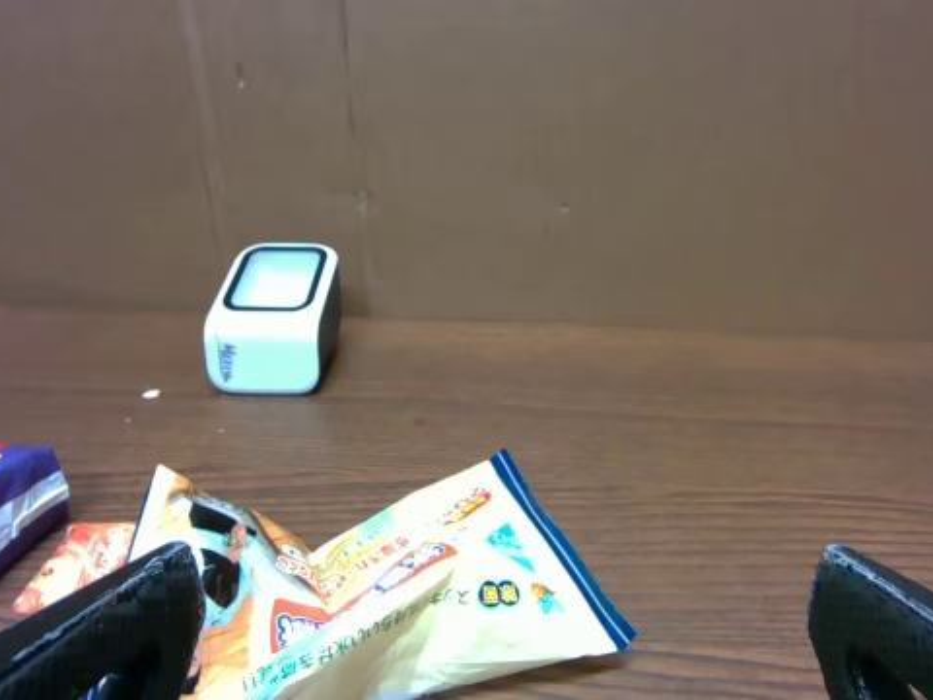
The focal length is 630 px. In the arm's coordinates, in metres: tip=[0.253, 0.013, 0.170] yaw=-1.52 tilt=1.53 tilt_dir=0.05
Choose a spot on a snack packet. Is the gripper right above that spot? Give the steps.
Snack packet: at (444, 599)
Going straight down, the gripper lands: below the picture
Error right in the picture ~ -0.023 m
Error up in the picture ~ 0.122 m
Picture right, in the arm's axes = (cos(yaw), sin(yaw)) = (cos(-1.52), sin(-1.52)) = (0.051, -0.999)
Picture up, in the arm's axes = (-sin(yaw), cos(yaw)) = (0.999, 0.051)
Move = error right * picture right + error up * picture up = -0.023 * (0.051, -0.999) + 0.122 * (0.999, 0.051) = (0.121, 0.029) m
New position = tip + move = (0.253, 0.013) + (0.121, 0.029) = (0.374, 0.042) m
Distance to move = sqrt(0.121**2 + 0.029**2) = 0.124 m
Lined up (within 0.02 m)? 0.124 >= 0.02, so no
